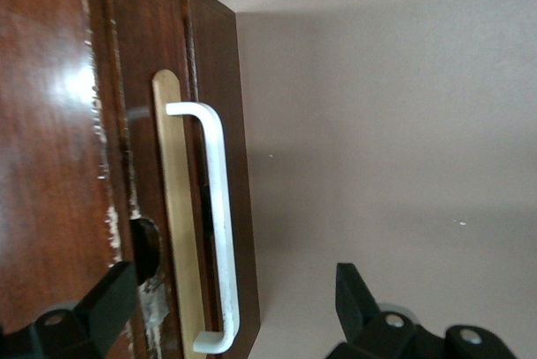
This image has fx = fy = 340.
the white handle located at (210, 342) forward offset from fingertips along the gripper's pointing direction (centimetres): 5
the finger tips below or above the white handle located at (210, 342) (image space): above
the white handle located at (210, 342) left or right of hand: left
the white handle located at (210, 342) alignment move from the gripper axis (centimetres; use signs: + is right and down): (-2, 7)
